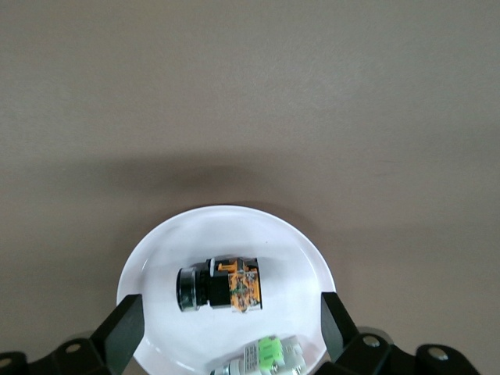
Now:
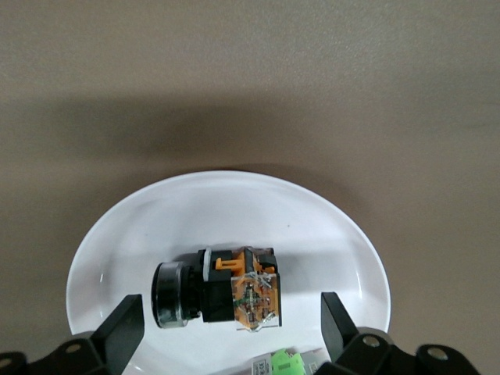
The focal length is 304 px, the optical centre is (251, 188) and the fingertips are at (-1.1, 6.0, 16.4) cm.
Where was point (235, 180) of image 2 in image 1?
[231, 211]
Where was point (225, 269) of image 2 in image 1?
[224, 270]
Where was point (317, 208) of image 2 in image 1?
[285, 231]
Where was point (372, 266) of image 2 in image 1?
[322, 268]
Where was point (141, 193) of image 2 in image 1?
[171, 220]
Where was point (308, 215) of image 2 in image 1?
[280, 235]
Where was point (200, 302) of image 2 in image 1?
[208, 292]
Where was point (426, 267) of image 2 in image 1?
[360, 270]
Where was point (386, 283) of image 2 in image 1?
[331, 278]
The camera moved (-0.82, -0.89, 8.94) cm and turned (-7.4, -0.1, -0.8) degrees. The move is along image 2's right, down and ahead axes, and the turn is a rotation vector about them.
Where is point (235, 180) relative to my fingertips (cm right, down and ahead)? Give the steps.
Match in image 1: (231, 211)
Lens distortion: small
Without the rotation = (231, 211) rotated by (7.4, 0.1, 0.8) degrees = (232, 171)
Shift in y = 171 - 180 = -9 px, too small to triangulate
Depth ≈ 15.2 cm
Right of the camera = (x - centre x) × depth / focal length = (235 - 251) × 15.2 / 304 = -0.8 cm
Down from the camera = (y - centre y) × depth / focal length = (180 - 188) × 15.2 / 304 = -0.4 cm
From the fingertips = (right, down, depth) - fingertips = (-0.8, -0.4, 15.2) - (-1.1, 6.0, 16.4) = (0.3, -6.4, -1.2) cm
If I closed now, would that point be between the fingertips? no
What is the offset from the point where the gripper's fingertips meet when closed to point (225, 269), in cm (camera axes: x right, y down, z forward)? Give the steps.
Match in image 1: (224, 270)
Lens distortion: small
Without the rotation = (224, 270) rotated by (7.4, 0.1, 0.8) degrees = (224, 229)
Shift in y = 229 - 269 = -40 px
Pixels from centre = 229 - 188 = 41 px
Depth = (focal length × move down - pixels from centre × move ahead) / shift = (304 × (-0.89) - 41 × 8.94) / (-40) = (-270.56 - 366.54) / (-40) = -637.1 / (-40) = 15.9 cm
Right of the camera = (x - centre x) × depth / focal length = (225 - 251) × 15.9 / 304 = -1.4 cm
Down from the camera = (y - centre y) × depth / focal length = (269 - 188) × 15.9 / 304 = 4.2 cm
From the fingertips = (right, down, depth) - fingertips = (-1.4, 4.2, 15.9) - (-1.1, 6.0, 16.4) = (-0.3, -1.8, -0.5) cm
If I closed now, would that point be between the fingertips? maybe
